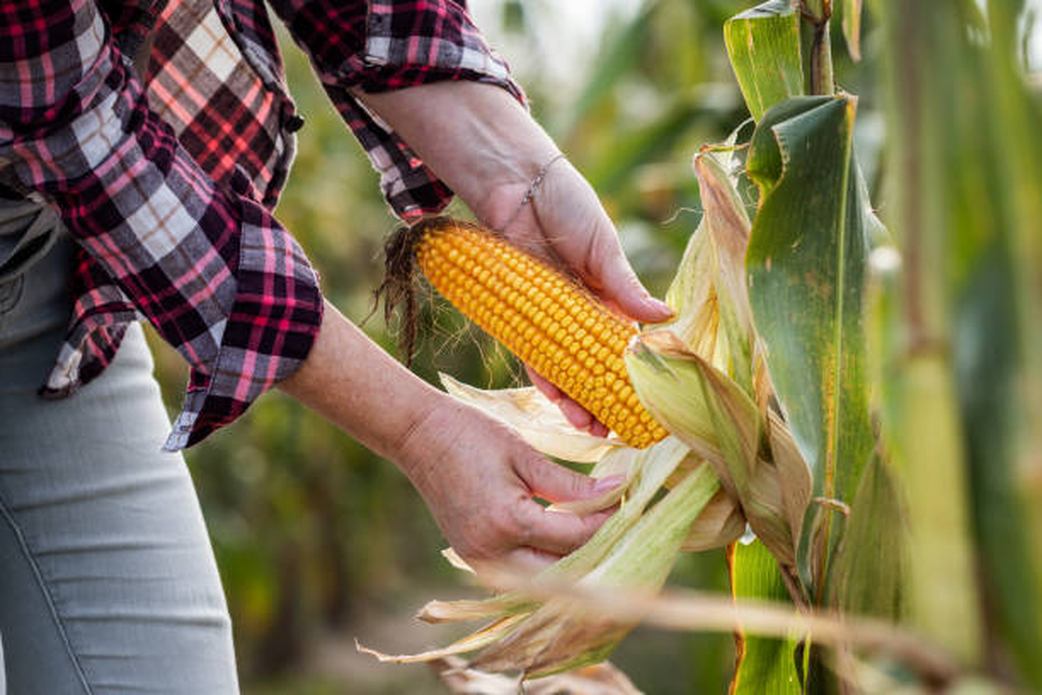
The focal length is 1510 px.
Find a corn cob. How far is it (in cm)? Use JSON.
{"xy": [538, 321], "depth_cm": 82.0}
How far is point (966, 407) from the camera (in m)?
0.504
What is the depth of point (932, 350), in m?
0.487
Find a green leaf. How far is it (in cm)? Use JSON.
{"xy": [814, 298], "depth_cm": 73.2}
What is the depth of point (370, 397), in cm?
78.1
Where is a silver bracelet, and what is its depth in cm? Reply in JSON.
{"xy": [532, 189], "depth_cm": 90.3}
